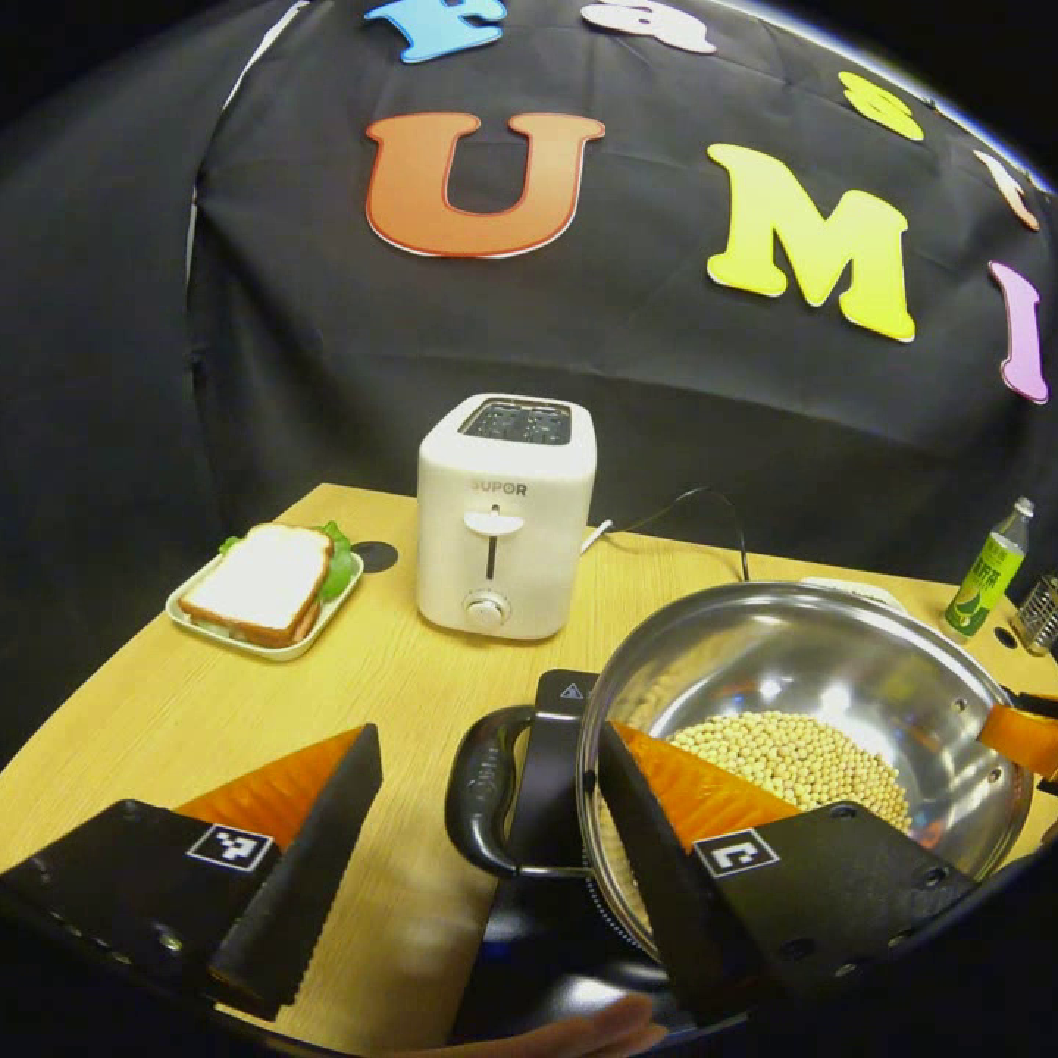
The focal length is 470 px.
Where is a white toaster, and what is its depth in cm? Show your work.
Location: (507, 453)
Opposite edges: (419, 504), (585, 526)
Apparent size = √((585 - 419)² + (526 - 504)²) = 167 px
Real size ≈ 10.7 cm
Depth = focal length · real size / apparent size = 470 · 10.7 / 167 = 30.1 cm
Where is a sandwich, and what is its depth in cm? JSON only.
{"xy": [253, 597], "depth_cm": 29.8}
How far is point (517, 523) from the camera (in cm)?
28.2
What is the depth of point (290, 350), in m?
0.52
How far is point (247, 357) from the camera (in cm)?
52.0
